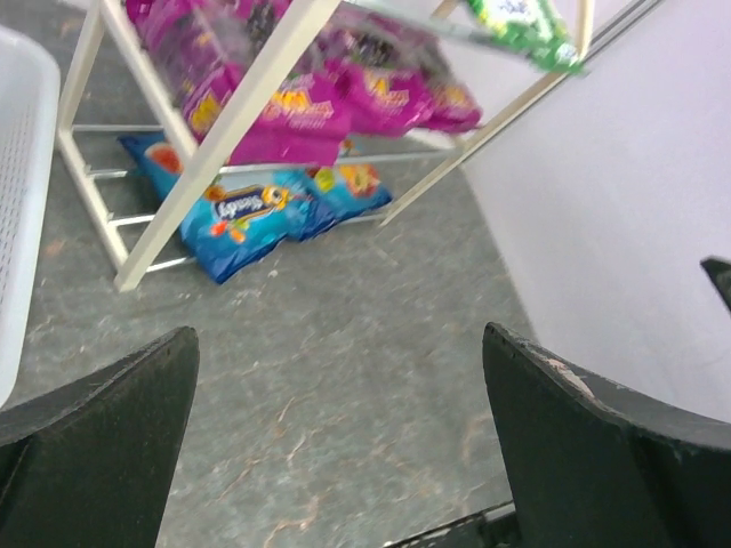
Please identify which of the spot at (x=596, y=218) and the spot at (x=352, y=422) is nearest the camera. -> The spot at (x=352, y=422).
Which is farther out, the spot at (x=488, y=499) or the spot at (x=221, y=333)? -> The spot at (x=488, y=499).
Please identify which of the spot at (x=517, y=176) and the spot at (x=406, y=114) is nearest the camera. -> The spot at (x=406, y=114).
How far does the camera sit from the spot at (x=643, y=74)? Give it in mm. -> 915 mm.
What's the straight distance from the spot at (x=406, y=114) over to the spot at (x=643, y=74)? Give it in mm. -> 651 mm.
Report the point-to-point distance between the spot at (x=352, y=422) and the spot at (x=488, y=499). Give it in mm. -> 236 mm.
